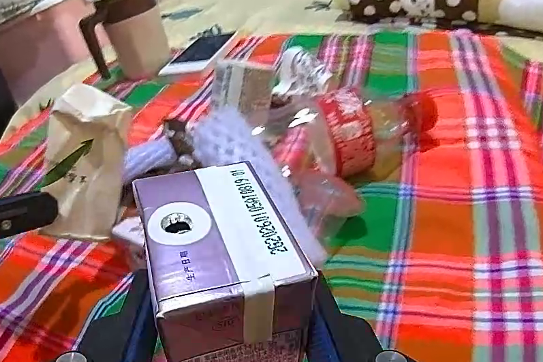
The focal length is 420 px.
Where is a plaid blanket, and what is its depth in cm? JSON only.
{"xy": [456, 260], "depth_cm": 20.9}
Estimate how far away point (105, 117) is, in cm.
23.5
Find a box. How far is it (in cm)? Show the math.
Location: (232, 279)
Edges: (154, 306), (316, 278)
Apparent span = sqrt((316 - 154)^2 + (306 - 278)^2) = 164 px
Physical span: about 3.6 cm
Depth = focal length * physical span / apparent span = 420 * 3.6 / 164 = 9.2 cm
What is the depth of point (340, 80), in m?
0.410
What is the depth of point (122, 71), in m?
0.585
